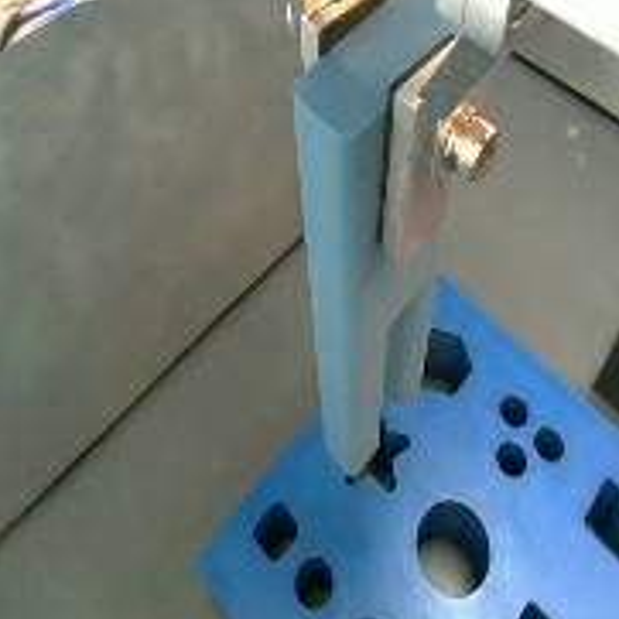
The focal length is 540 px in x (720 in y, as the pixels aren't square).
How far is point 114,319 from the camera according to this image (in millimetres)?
417

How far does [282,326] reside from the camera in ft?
1.497

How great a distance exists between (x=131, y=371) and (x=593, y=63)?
1.671ft

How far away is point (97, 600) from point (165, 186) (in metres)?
0.231

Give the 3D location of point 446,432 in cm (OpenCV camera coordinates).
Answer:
(8.9, 6.0, 34.5)

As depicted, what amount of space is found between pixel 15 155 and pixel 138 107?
3.56 inches

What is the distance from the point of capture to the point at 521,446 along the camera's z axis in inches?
13.24

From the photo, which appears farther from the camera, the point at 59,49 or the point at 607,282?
the point at 607,282

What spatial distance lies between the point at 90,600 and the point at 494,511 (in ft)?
0.882

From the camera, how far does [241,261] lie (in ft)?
1.520

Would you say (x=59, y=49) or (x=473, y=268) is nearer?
(x=59, y=49)

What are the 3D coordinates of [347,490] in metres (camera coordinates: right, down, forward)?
(0.024, 0.085, 0.334)

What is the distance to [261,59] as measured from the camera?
18.28 inches

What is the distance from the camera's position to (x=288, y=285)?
0.475 meters

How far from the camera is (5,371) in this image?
38.5cm

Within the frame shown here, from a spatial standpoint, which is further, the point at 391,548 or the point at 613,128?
the point at 613,128

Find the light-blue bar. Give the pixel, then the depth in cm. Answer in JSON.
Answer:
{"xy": [367, 275], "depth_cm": 15.2}

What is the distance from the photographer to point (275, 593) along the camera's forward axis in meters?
0.310
